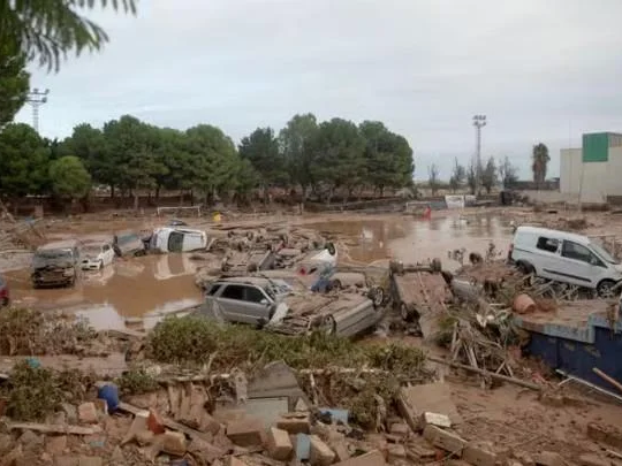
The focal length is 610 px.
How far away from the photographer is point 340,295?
52.9ft

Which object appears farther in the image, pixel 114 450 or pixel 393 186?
pixel 393 186

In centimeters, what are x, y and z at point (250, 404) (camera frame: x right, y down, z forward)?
(-85, 240, 848)

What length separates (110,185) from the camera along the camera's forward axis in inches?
2570

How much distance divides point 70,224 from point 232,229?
16.3 metres

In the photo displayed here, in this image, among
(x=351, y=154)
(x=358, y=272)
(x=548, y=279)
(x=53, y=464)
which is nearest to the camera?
(x=53, y=464)

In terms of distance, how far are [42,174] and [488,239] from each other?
132 ft

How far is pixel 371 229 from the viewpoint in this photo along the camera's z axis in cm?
5143

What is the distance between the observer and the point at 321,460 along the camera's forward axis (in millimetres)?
6896

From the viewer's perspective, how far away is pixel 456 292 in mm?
16182

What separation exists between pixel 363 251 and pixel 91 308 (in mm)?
20219

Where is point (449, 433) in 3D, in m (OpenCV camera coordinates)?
(1.88, 2.72, 8.25)

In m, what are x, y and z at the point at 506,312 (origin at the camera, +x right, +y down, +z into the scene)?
(4.37, 1.78, 13.63)

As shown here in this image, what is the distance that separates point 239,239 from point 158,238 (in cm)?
487

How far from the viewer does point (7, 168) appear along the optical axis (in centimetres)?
5527

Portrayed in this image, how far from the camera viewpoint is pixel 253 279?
1602 cm

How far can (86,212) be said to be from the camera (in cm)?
6245

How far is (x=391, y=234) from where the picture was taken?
4766 cm

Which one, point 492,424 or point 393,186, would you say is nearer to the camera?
point 492,424

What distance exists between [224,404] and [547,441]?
475cm

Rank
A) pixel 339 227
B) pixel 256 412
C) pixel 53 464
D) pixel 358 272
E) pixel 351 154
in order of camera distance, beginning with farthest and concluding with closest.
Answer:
pixel 351 154
pixel 339 227
pixel 358 272
pixel 256 412
pixel 53 464

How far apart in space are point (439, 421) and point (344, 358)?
7.03 ft

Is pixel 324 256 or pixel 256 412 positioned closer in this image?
pixel 256 412
